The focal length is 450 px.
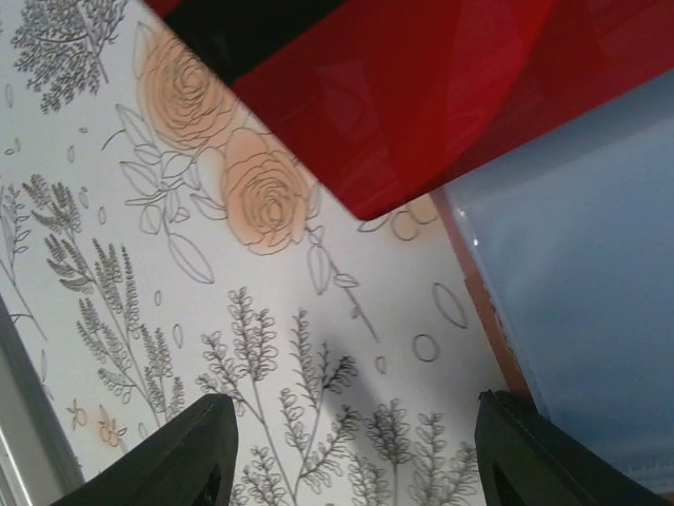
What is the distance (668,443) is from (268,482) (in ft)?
0.312

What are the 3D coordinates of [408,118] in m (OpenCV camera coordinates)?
(0.011, -0.020, 0.067)

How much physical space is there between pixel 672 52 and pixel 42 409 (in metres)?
0.210

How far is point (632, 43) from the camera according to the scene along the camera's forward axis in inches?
2.32

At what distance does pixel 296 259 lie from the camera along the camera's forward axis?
0.115 meters

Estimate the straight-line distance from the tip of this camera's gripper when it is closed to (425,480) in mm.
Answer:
25

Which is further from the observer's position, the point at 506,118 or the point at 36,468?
the point at 36,468

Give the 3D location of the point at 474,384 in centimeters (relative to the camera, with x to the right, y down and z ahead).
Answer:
(3.0, 2.8, 9.7)

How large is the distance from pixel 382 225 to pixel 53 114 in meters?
0.125

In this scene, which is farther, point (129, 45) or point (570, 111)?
point (129, 45)

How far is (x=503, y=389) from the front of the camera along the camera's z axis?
94mm

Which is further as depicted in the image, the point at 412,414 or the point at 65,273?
the point at 65,273

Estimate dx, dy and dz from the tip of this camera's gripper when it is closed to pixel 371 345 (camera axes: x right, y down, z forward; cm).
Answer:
(0.3, -1.3, 1.2)

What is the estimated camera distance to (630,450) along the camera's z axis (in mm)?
79

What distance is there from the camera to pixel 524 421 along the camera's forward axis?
0.246ft

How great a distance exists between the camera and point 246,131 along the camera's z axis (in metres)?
0.119

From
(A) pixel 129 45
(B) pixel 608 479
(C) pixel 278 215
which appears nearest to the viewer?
(B) pixel 608 479

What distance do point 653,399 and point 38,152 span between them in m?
0.190

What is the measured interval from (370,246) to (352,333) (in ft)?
0.071

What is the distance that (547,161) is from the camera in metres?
0.082

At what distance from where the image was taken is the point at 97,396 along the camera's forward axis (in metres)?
0.154

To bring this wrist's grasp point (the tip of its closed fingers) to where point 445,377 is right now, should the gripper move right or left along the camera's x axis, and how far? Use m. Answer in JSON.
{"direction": "right", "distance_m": 0.019}

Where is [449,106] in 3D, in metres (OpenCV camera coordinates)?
(0.016, -0.021, 0.064)

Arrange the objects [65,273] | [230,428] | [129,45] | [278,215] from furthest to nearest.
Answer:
[65,273]
[129,45]
[278,215]
[230,428]

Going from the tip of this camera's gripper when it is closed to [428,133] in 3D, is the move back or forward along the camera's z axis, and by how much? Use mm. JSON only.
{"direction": "back", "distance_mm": 26}

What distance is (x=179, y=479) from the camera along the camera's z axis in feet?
0.228

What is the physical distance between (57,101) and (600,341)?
0.566 ft
